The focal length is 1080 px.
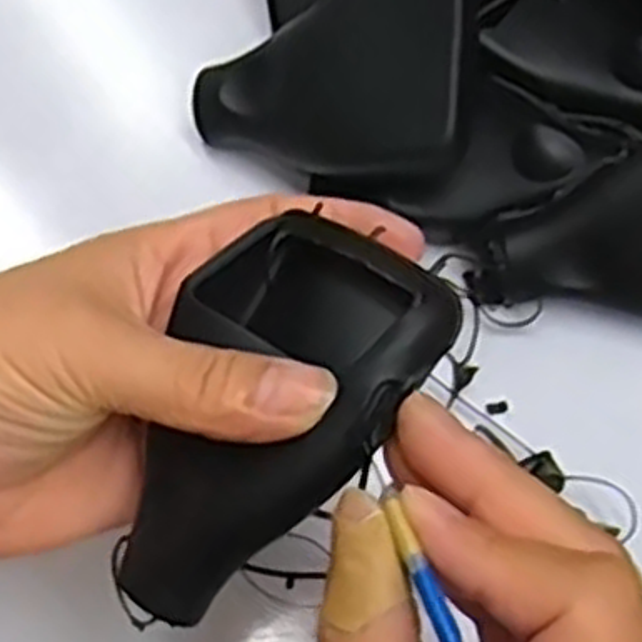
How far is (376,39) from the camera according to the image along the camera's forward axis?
34.9cm

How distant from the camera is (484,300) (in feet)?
1.226

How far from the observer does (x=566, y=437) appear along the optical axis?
0.362 meters

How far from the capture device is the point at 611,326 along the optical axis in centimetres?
37.0

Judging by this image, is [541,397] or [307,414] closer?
[307,414]

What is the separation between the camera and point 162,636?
0.333 m

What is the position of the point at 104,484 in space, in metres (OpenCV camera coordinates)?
(-0.056, 0.042, 0.274)

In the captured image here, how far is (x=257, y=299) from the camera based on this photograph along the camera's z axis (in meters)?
0.287

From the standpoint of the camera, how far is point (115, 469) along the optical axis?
27.6 cm

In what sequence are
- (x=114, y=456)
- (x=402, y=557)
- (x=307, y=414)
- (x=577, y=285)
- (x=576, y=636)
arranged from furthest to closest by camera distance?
(x=577, y=285) > (x=114, y=456) > (x=307, y=414) > (x=402, y=557) > (x=576, y=636)

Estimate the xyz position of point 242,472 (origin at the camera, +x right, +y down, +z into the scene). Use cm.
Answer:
(-1.8, 3.5, 24.8)

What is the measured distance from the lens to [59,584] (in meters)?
0.331

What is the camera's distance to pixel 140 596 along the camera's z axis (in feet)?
0.857

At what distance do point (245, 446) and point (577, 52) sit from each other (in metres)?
0.210

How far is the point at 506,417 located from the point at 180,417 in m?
0.148

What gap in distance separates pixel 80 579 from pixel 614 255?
0.198 m

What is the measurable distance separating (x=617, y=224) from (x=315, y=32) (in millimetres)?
116

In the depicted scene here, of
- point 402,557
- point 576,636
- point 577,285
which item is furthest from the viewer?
point 577,285

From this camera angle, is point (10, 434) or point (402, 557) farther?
point (10, 434)

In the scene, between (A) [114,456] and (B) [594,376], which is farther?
(B) [594,376]

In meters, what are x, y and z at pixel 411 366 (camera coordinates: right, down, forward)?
(0.020, 0.010, 0.240)

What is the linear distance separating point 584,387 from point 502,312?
0.122 feet

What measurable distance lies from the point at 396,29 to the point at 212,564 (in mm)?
181
